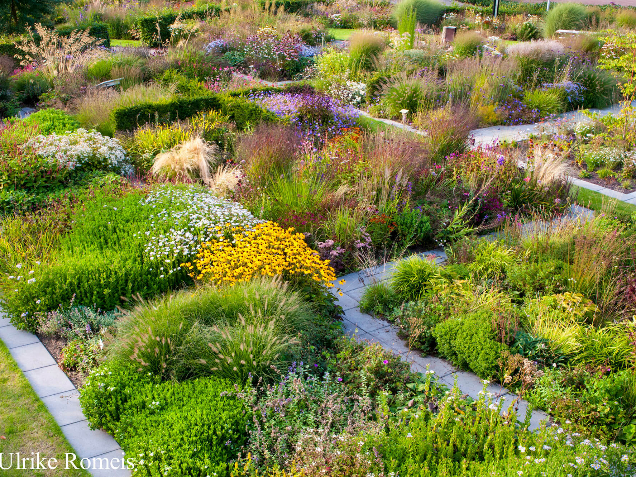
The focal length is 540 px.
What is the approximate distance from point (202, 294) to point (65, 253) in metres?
1.62

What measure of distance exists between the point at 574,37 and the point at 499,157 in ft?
37.1

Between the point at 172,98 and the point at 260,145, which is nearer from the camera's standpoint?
the point at 260,145

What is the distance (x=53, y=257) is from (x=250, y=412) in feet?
9.37

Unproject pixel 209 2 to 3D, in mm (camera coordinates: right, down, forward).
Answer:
(-4619, -10089, 23276)

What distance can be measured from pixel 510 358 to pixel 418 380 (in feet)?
2.25

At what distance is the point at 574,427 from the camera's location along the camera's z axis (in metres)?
3.40

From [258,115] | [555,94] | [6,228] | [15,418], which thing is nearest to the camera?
[15,418]

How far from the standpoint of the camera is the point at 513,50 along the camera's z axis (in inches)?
508

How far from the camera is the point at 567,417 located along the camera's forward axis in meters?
3.51

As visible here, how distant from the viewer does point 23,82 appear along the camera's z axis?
11.4 meters

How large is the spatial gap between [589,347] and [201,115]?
23.3 feet

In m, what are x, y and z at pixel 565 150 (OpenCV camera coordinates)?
(3.74, -1.32, 8.09)

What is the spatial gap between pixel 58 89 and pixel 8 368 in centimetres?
809

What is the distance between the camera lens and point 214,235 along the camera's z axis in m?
5.13

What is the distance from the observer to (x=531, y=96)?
1120 centimetres

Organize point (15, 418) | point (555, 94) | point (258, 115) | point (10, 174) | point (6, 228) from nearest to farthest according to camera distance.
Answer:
1. point (15, 418)
2. point (6, 228)
3. point (10, 174)
4. point (258, 115)
5. point (555, 94)

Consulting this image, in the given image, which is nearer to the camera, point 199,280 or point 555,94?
point 199,280

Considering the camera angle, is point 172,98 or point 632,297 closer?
point 632,297

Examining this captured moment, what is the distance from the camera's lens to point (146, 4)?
23.3 meters

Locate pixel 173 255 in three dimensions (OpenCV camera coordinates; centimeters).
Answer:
(-130, 16, 493)

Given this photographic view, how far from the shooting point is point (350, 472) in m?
2.85

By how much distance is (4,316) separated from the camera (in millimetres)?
4648
